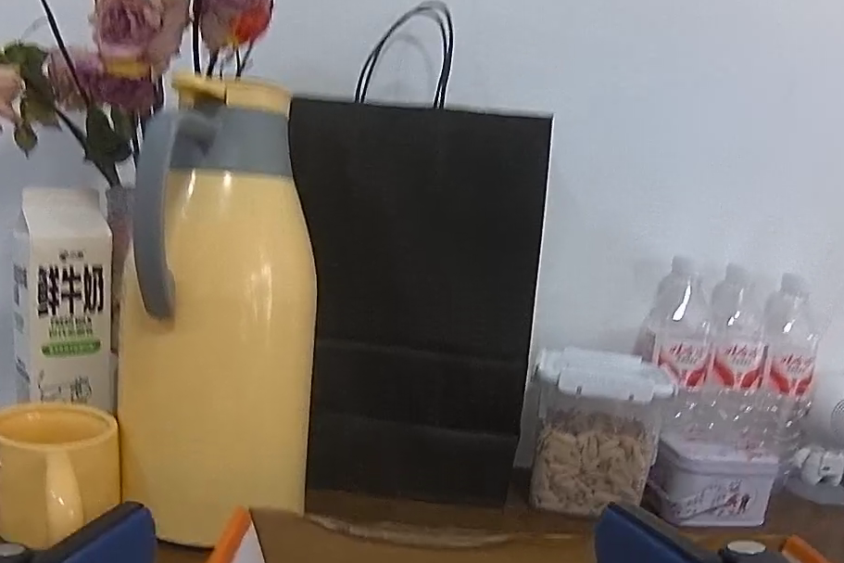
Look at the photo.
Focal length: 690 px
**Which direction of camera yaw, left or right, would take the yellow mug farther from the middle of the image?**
right

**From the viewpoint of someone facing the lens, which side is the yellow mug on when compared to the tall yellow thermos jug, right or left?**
right

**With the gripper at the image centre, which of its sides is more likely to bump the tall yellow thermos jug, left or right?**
left

